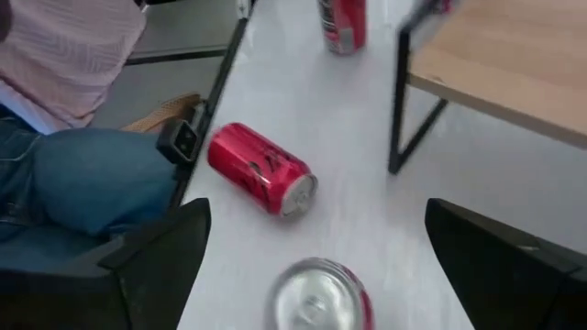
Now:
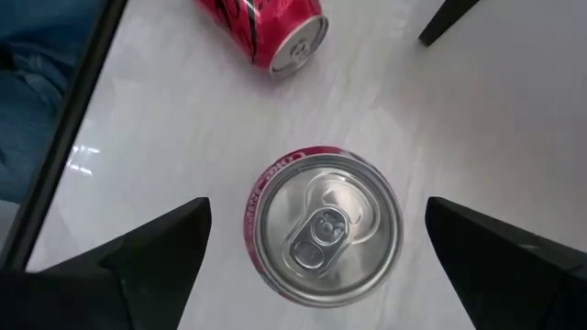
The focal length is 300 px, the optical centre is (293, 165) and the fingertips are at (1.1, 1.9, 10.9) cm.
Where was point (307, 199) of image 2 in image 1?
[298, 294]
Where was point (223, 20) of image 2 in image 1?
[247, 190]
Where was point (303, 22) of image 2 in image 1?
[297, 181]
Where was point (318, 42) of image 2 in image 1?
[314, 191]
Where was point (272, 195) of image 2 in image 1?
[277, 296]
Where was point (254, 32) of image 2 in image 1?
[267, 194]
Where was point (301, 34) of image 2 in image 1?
[299, 188]
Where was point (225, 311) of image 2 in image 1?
out of view
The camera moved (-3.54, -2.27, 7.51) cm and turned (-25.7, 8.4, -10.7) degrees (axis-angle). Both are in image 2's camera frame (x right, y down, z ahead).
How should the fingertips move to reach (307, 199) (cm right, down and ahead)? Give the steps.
In image 1: (298, 294)
Lens distortion: small
With the camera's turn undone = (298, 294) rotated by (25.7, -8.4, 10.7) degrees = (244, 148)
Disparity in x = 244 - 307 = -63 px
Pixels from centre = 244 - 293 = -49 px
Depth = (focal length · move right - pixels from centre · move ahead) / disparity = (300 · (-3.54) - (-49) · 7.51) / (-63) = (-1062 - (-367.99)) / (-63) = -694.01 / (-63) = 11.0 cm
Right of the camera = (x - centre x) · depth / focal length = (307 - 293) · 11.0 / 300 = 0.5 cm
Down from the camera = (y - centre y) · depth / focal length = (199 - 165) · 11.0 / 300 = 1.2 cm
Offset = (right, down, depth) - fingertips = (0.5, 1.2, 11.0) - (1.1, 1.9, 10.9) = (-0.6, -0.7, 0.1) cm
Between the fingers? yes
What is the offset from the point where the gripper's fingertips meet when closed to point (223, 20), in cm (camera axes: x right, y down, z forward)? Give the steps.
In image 1: (247, 190)
Lens distortion: small
With the camera's turn undone = (247, 190) rotated by (25.7, -8.4, 10.7) degrees = (204, 34)
Disparity in x = 204 - 223 = -19 px
Pixels from centre = 204 - 293 = -89 px
Depth = (focal length · move right - pixels from centre · move ahead) / disparity = (300 · (-3.54) - (-89) · 7.51) / (-19) = (-1062 - (-668.39)) / (-19) = -393.61 / (-19) = 20.7 cm
Right of the camera ≈ -4.9 cm
Down from the camera ≈ -10.1 cm
Offset = (right, down, depth) - fingertips = (-4.9, -10.1, 20.7) - (1.1, 1.9, 10.9) = (-6.0, -12.0, 9.8) cm
Between the fingers? no
